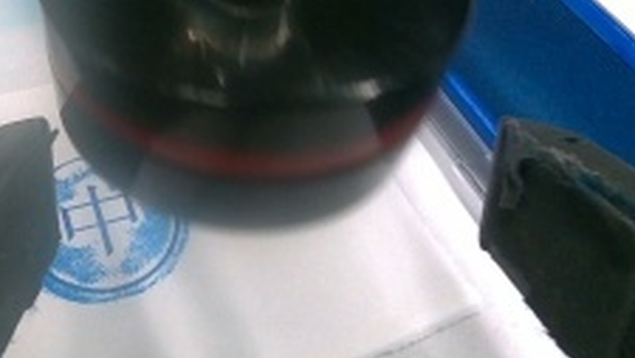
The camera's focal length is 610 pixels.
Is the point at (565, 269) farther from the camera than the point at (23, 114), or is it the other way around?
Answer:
the point at (23, 114)
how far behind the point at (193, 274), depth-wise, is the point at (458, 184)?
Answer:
4.0 cm
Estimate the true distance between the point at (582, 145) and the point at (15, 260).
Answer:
8.2 cm
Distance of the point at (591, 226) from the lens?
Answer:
8.4 cm
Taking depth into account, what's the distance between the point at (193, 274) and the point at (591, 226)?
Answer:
9.5 cm
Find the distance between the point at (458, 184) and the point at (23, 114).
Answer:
12.8 cm
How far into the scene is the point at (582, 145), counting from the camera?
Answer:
9.6 cm
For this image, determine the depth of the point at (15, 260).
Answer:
7.9 cm
